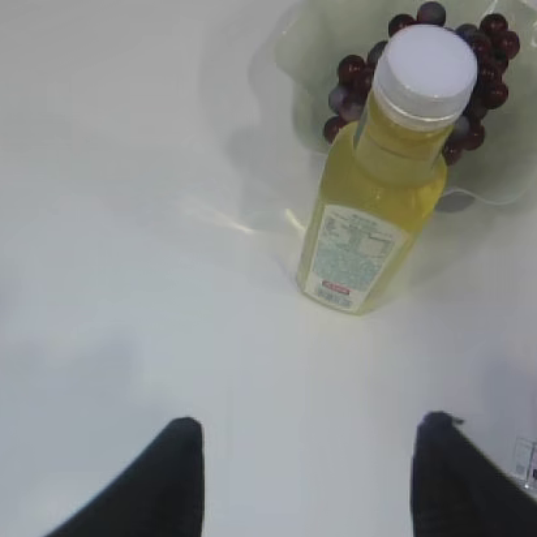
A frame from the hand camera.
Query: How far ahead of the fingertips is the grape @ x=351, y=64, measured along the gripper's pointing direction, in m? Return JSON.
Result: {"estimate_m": 0.334}
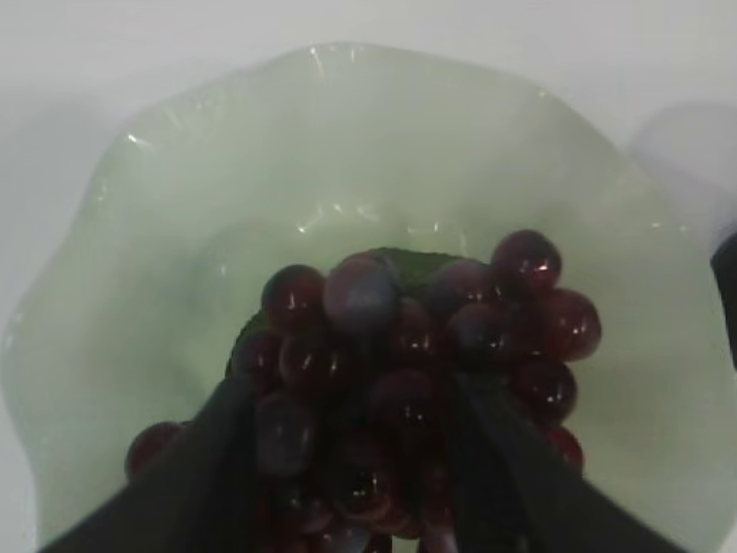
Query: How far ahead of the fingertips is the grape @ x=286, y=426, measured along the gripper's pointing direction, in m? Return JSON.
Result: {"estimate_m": 0.032}
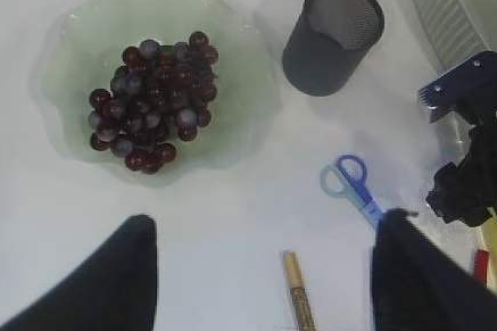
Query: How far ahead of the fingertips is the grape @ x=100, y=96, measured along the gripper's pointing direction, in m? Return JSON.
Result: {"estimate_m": 0.356}
